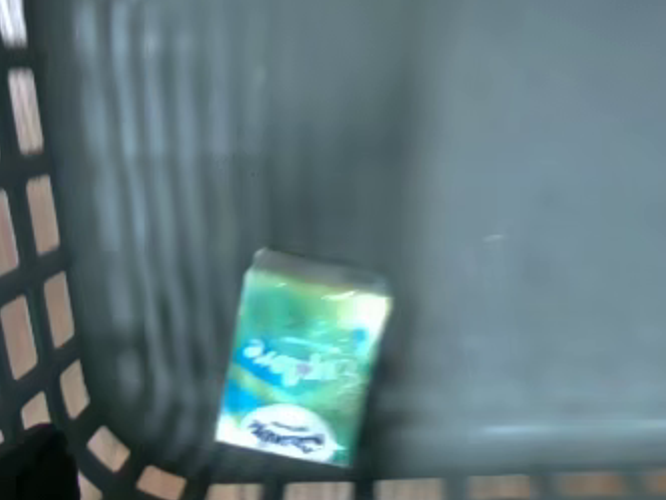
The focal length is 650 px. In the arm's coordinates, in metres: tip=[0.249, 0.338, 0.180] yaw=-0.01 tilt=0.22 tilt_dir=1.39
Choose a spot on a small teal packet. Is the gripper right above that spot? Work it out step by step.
Small teal packet: at (313, 310)
Spot straight below the gripper: (384, 215)
Offset right in the image ≈ -0.026 m
Offset up in the image ≈ -0.028 m
Image right, in the arm's axes = (cos(yaw), sin(yaw)) = (cos(-0.01), sin(-0.01)) = (1.000, -0.010)
Image up, in the arm's axes = (-sin(yaw), cos(yaw)) = (0.010, 1.000)
Move = offset right × image right + offset up × image up = -0.026 × (1.000, -0.010) + (-0.028) × (0.010, 1.000) = (-0.026, -0.028) m
New position = tip + move = (0.249, 0.338) + (-0.026, -0.028) = (0.223, 0.310) m
Distance to move = √((-0.026)² + (-0.028)²) = 0.038 m
Lined up (within 0.02 m)? 0.038 ≥ 0.02, so no
